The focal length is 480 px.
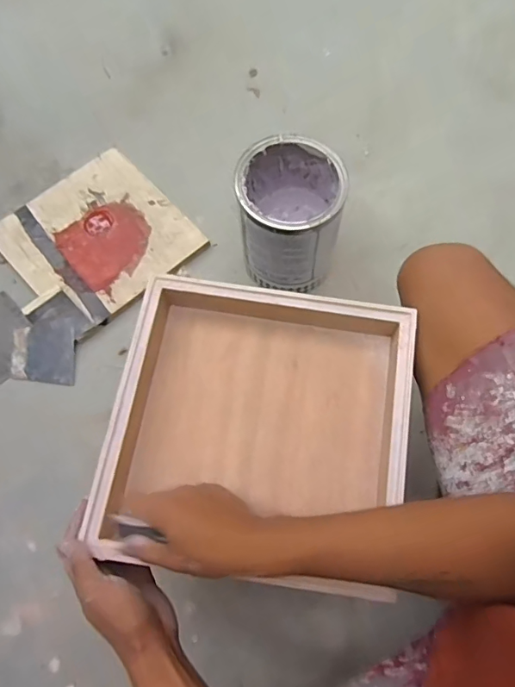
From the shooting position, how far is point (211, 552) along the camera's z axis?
406 millimetres

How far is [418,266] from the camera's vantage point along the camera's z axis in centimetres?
56.0

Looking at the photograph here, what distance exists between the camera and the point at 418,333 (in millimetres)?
538

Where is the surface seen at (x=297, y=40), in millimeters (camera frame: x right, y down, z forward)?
(92, -660, 1089)

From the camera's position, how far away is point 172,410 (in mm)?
559

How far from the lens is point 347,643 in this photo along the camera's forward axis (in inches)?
25.75

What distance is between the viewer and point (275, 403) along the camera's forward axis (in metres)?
0.561

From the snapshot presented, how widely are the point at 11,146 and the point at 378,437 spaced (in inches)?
35.21

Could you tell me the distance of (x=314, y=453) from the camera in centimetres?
53.5

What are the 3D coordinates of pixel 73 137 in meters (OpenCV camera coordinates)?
(-0.355, -0.397, 0.994)

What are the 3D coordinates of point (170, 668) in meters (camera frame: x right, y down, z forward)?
(-0.076, 0.285, 0.408)

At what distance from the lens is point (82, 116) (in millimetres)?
1009

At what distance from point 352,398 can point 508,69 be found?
93.0cm

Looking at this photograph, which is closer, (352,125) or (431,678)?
(431,678)

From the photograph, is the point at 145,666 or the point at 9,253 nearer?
the point at 145,666

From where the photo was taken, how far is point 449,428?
503mm

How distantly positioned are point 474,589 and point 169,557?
0.262 meters

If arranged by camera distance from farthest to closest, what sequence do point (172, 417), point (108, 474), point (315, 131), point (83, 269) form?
point (315, 131) > point (83, 269) > point (172, 417) > point (108, 474)

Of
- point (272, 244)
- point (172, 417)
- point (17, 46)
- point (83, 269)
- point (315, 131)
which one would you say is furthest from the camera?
point (17, 46)

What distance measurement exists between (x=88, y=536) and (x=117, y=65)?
3.180 ft

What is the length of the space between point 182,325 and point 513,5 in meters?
1.091

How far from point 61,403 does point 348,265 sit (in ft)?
1.778

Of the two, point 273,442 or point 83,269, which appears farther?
point 83,269
